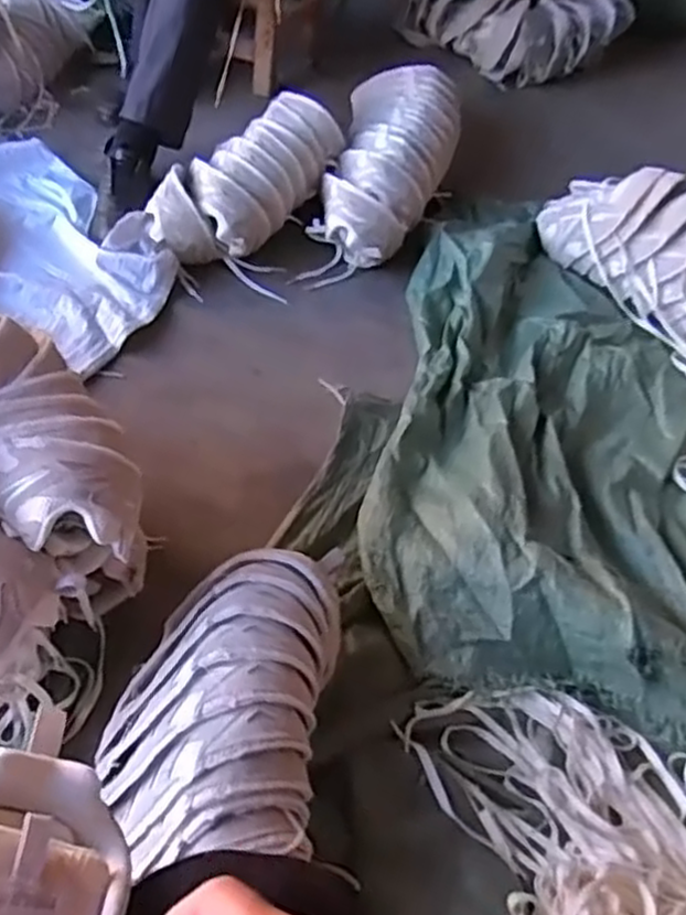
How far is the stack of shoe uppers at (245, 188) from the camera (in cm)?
129.3
